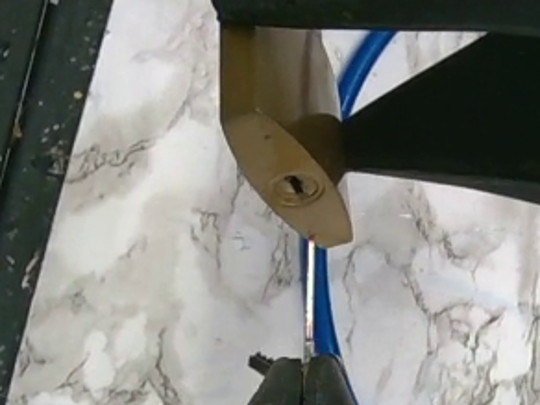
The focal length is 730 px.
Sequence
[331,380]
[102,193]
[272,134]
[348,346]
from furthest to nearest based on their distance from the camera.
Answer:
[348,346]
[102,193]
[272,134]
[331,380]

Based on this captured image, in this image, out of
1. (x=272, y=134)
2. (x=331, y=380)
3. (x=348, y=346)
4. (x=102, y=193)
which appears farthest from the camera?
(x=348, y=346)

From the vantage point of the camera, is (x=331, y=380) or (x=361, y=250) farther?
(x=361, y=250)

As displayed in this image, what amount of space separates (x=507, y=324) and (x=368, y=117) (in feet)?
0.849

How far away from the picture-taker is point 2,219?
341mm

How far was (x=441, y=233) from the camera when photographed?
0.400 meters

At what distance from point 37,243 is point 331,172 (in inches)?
8.54

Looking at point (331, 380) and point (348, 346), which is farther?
point (348, 346)

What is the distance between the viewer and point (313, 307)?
0.373 metres

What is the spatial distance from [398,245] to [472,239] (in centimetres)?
4.7

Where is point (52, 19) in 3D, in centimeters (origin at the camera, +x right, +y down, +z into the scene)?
(-9.9, -8.4, 35.5)

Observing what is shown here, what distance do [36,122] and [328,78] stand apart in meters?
0.206

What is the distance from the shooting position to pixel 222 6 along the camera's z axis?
15.3cm

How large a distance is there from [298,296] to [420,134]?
204mm

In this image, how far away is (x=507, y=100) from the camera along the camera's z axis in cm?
17.5

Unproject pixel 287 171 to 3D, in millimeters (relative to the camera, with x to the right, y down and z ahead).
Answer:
(4, -6, 157)

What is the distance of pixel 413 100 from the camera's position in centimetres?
18.9

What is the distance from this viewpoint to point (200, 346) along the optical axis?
1.175 feet

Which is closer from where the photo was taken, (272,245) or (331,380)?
(331,380)

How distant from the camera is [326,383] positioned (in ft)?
0.391

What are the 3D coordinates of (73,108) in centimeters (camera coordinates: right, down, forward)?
(-9.1, -4.3, 35.4)

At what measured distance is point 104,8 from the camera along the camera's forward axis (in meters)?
0.363

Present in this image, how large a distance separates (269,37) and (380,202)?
0.804 ft
